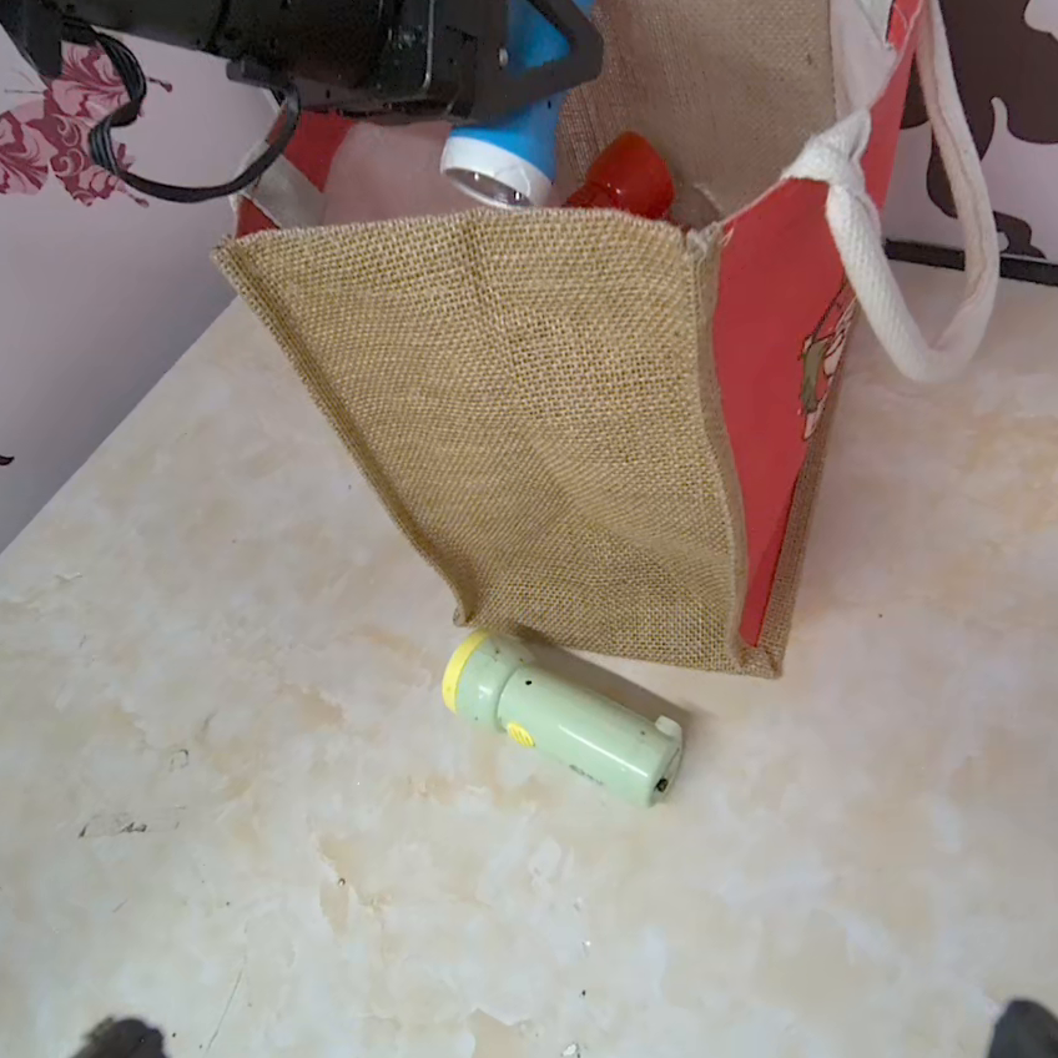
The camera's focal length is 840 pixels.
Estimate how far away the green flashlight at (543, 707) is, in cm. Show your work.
Physical size ≈ 12.4 cm
Endpoints: (449, 660), (676, 773)
Apparent size = √((676 − 449)² + (773 − 660)²) = 254 px
Distance from the camera = focal length × physical size / apparent size = 840 × 12.4 / 254 = 41.0 cm
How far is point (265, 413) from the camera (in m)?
0.649
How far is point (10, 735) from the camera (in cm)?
55.3
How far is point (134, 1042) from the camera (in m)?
0.087
